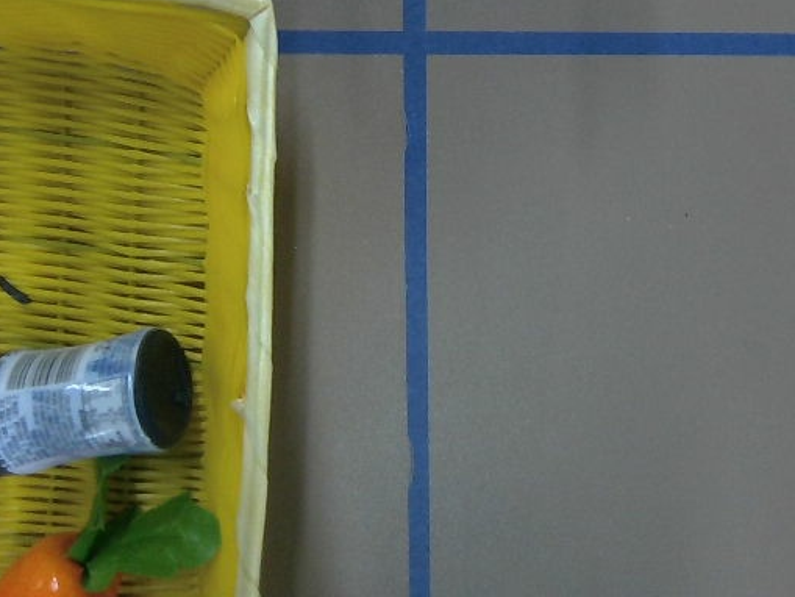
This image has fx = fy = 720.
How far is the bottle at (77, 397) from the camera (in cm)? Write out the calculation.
Physical size ≈ 4.3 cm
Endpoints: (69, 347), (87, 458)
Size in pixels = √((87 − 69)² + (458 − 347)²) = 112 px
Distance from the camera = focal length × physical size ÷ size in pixels = 720 × 4.3 ÷ 112 = 27.6 cm
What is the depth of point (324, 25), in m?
0.31
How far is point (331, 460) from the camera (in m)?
0.33
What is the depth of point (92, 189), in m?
0.30
